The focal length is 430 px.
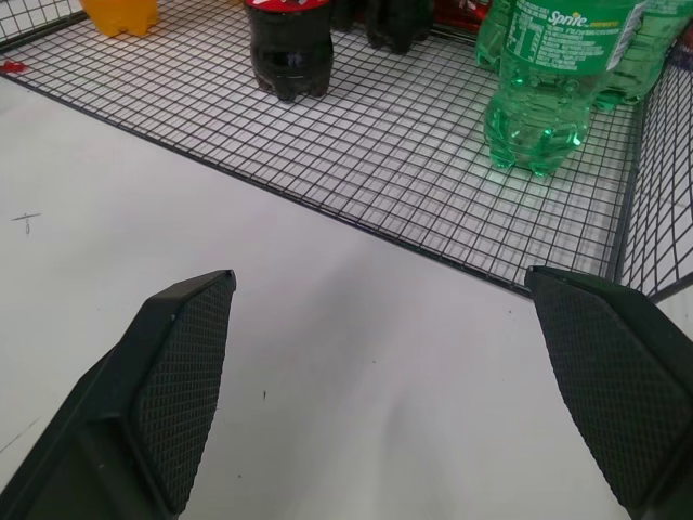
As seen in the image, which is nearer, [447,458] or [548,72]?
[447,458]

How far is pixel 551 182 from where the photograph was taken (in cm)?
27.7

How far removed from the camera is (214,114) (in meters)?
0.315

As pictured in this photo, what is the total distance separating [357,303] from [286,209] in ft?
0.255

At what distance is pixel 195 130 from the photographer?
0.298 metres

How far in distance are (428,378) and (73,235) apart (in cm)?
19.9

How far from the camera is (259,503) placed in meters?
0.148

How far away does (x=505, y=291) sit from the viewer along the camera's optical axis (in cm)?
21.4

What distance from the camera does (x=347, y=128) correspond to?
0.309 metres

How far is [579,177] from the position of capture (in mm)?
280

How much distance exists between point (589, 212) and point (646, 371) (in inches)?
8.81

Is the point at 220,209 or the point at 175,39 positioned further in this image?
the point at 175,39

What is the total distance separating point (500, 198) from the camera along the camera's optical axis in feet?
0.867

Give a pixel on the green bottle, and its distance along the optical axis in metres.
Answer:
(551, 81), 0.234 metres

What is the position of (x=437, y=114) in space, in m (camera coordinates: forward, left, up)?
(0.326, -0.074, 0.111)

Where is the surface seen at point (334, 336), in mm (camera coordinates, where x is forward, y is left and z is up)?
(195, 3, -36)

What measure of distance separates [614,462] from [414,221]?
0.612 feet

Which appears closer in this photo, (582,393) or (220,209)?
(582,393)
